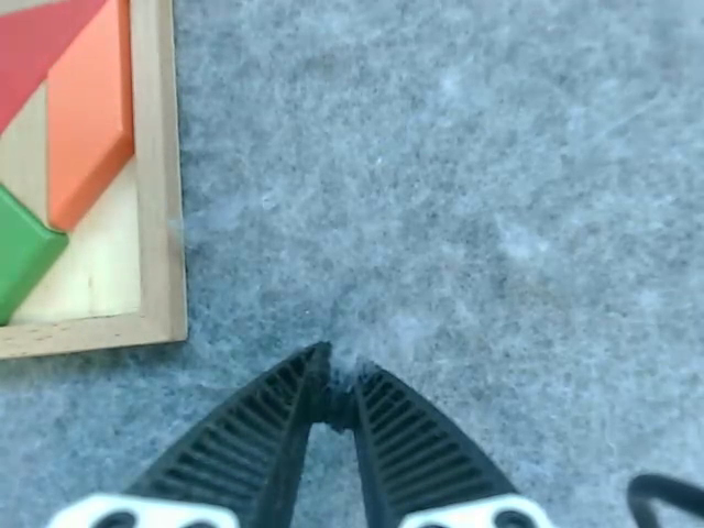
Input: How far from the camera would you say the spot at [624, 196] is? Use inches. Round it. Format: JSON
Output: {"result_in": 5}
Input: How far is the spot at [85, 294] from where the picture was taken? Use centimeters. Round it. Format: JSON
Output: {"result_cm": 15}
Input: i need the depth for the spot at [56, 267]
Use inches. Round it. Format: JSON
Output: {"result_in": 6}
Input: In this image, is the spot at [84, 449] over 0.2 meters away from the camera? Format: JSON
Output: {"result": false}
